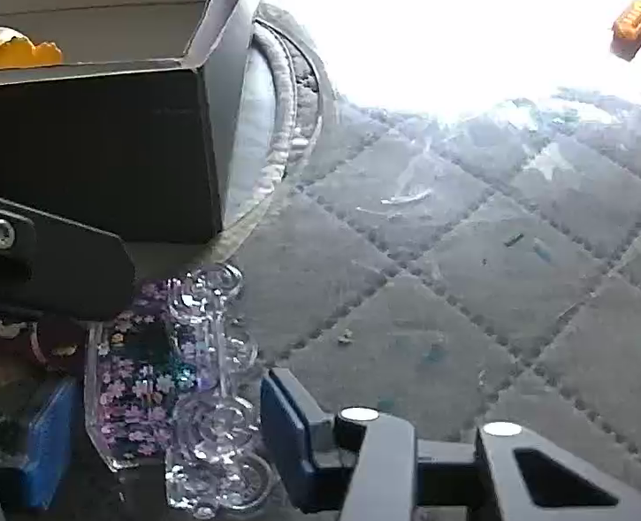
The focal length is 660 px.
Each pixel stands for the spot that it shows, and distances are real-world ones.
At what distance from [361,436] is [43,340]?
121 millimetres

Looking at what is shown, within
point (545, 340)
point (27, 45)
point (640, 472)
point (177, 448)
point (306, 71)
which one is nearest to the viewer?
point (177, 448)

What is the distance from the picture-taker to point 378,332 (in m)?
0.195

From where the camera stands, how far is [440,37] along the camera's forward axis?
12.97 inches

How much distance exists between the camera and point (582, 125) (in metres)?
0.275

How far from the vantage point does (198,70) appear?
0.578 ft

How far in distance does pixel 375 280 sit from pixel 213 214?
0.189 feet

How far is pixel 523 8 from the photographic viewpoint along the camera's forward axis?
0.361m

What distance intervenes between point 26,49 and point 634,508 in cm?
24.7

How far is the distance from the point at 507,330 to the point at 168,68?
0.415 ft

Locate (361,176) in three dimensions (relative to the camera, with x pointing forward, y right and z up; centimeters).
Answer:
(24.7, 1.6, 3.1)

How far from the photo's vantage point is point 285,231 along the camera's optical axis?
226 mm

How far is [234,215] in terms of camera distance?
232mm

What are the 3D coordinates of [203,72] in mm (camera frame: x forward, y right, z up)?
(178, -32, 53)

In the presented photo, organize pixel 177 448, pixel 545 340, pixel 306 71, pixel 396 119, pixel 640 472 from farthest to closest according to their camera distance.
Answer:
pixel 306 71
pixel 396 119
pixel 545 340
pixel 640 472
pixel 177 448

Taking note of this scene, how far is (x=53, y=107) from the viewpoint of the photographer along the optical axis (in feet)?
0.591

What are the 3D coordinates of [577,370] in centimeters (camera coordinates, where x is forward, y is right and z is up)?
(18.5, 7.8, -3.3)

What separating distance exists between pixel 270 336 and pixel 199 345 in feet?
0.166

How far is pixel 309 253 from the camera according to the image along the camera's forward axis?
21.8cm

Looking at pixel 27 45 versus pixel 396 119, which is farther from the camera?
pixel 396 119

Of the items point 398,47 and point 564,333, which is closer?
point 564,333

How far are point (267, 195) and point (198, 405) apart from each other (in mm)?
113

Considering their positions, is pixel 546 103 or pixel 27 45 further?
pixel 546 103
